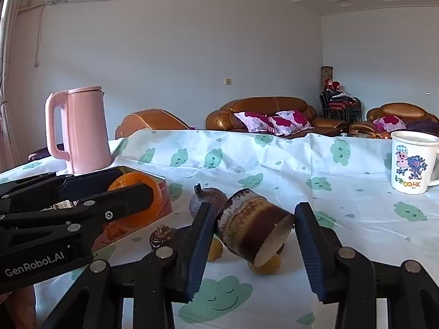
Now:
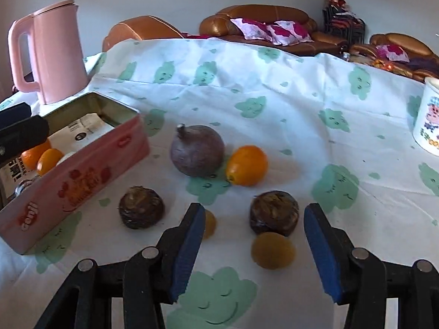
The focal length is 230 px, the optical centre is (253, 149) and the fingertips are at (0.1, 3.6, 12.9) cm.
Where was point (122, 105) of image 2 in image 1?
[149, 174]
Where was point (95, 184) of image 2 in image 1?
[129, 226]
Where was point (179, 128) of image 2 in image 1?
[196, 186]
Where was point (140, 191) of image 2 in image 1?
[166, 228]
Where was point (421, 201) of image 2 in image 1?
[395, 227]
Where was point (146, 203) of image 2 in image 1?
[171, 234]
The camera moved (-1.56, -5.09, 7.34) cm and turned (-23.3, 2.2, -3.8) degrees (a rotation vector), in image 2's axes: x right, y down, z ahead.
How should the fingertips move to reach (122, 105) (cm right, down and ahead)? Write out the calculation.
In image 1: (149, 174)
Lens distortion: too large to triangulate
Depth by eye ≈ 23.1 cm
Right of the camera ≈ -15.1 cm
Down from the camera ≈ -5.1 cm
From the fingertips = (right, down, depth) - fingertips = (-15.1, -5.1, 23.1) - (0.1, 3.6, 12.9) = (-15.2, -8.7, 10.2) cm
Between the fingers? no
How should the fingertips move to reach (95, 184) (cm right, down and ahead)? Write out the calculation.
In image 1: (129, 226)
Lens distortion: too large to triangulate
Depth by eye ≈ 18.1 cm
Right of the camera ≈ -15.2 cm
Down from the camera ≈ 3.4 cm
From the fingertips = (right, down, depth) - fingertips = (-15.2, 3.4, 18.1) - (0.1, 3.6, 12.9) = (-15.3, -0.2, 5.2) cm
Between the fingers? no
